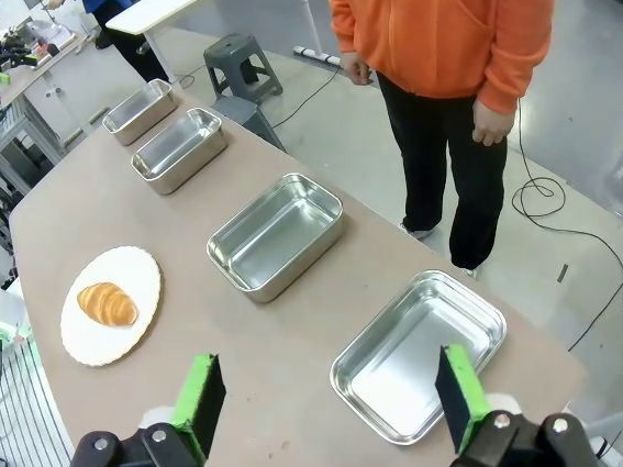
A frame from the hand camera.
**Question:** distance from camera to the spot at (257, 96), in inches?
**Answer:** approximately 92.4 in

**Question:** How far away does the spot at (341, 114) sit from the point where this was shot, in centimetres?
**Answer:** approximately 212.6 cm

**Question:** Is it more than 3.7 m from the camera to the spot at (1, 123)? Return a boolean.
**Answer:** false

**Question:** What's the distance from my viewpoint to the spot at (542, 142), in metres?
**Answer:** approximately 1.632 m

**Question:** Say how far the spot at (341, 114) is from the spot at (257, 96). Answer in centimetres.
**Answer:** approximately 57.6 cm

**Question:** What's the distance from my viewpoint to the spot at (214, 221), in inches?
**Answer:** approximately 25.9 in

